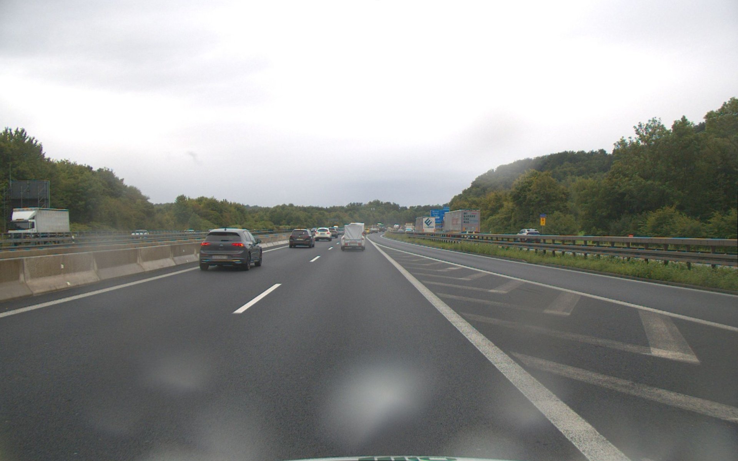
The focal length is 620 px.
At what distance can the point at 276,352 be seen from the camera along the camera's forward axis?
782cm

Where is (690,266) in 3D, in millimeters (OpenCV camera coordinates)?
(10255, 1221, 20205)

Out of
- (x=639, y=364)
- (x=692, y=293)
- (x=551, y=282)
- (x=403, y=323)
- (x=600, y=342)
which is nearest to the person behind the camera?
(x=639, y=364)

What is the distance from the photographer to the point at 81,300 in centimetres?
1292

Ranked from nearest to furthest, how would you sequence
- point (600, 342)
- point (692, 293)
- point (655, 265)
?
point (600, 342) → point (692, 293) → point (655, 265)

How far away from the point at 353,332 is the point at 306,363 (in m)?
2.29

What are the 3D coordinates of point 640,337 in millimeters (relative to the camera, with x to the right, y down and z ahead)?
(3822, 1518, 8931)

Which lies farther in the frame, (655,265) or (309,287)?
(655,265)

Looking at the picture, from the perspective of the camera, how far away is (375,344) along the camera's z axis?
27.0 feet

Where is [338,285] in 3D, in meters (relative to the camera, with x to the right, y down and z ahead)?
(-1.02, 1.54, 17.18)

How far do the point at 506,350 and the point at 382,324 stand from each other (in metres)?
2.64

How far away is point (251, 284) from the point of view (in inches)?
680

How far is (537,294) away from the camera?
1494cm

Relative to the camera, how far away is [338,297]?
542 inches

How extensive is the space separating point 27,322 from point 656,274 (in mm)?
17977

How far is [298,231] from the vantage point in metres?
48.4

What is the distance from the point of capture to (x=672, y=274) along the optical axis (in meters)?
19.4

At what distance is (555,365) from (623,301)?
7443 mm

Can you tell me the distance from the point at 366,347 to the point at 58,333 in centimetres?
446

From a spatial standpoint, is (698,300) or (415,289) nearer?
(698,300)

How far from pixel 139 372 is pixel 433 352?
347 cm

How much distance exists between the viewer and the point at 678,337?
9.07 m

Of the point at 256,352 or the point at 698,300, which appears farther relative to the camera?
the point at 698,300
